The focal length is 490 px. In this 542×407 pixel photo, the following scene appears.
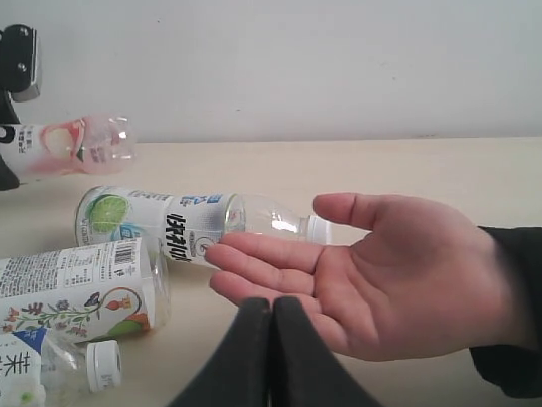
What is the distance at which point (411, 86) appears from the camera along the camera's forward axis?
0.65 metres

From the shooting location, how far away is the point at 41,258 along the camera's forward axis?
356 mm

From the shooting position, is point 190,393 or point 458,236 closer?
point 190,393

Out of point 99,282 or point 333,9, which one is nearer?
point 99,282

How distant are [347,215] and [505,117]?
49.7 cm

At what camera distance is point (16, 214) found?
1.813ft

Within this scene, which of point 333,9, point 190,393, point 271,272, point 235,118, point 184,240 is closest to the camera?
point 190,393

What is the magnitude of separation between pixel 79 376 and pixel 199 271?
151mm

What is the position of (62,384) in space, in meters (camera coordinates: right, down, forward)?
(-0.131, 0.113, 0.315)

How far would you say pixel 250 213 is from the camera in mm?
411

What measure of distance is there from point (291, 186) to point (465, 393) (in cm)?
30.1

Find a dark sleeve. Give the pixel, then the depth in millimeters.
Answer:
(541, 307), 216 millimeters

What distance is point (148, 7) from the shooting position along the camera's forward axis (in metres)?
0.61

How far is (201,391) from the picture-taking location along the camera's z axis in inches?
3.03

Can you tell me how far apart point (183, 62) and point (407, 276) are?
49.3cm

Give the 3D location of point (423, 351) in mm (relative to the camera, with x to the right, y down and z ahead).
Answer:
(71, 69, 234)

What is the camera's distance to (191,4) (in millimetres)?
602

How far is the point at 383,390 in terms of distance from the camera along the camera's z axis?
33.9cm
